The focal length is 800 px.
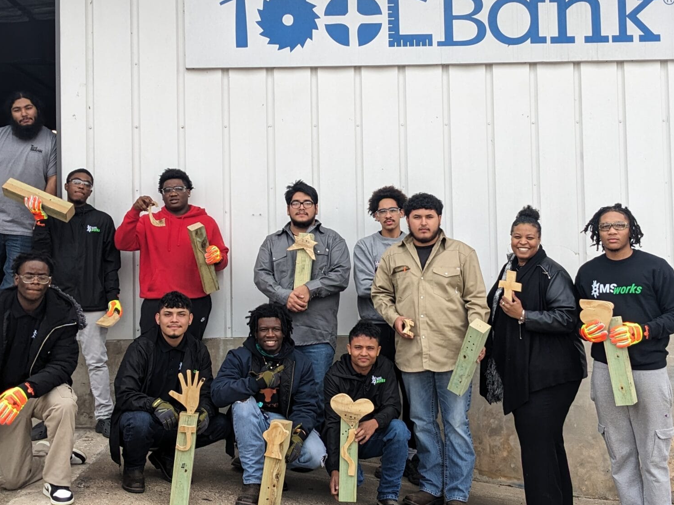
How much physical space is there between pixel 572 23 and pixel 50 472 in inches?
182

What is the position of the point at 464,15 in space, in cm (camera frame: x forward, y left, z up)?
(589, -95, 176)

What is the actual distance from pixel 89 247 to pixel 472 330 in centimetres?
266

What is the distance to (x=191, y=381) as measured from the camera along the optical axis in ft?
14.8

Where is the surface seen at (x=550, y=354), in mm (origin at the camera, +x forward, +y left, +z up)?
(4509, -1188, -568)

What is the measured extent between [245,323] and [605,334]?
8.77 feet

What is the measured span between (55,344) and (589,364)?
12.0 feet

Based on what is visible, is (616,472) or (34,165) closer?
(616,472)

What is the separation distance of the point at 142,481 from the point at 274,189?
88.9 inches

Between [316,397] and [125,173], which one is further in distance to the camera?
[125,173]

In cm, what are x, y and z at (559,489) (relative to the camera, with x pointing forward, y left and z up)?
(466, -127, -135)

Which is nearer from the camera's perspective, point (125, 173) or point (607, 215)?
point (607, 215)

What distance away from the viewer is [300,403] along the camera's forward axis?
188 inches

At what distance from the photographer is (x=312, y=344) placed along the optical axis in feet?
17.2

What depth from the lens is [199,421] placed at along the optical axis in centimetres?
454

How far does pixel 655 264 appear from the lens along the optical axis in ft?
14.1

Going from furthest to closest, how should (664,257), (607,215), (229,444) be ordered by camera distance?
(664,257)
(229,444)
(607,215)

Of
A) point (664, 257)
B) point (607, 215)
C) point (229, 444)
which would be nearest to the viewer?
point (607, 215)

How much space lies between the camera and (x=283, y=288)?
17.3 feet

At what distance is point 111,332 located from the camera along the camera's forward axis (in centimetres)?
582

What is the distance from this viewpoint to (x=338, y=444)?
459 cm

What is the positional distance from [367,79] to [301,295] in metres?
1.81

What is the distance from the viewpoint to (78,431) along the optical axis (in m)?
5.74
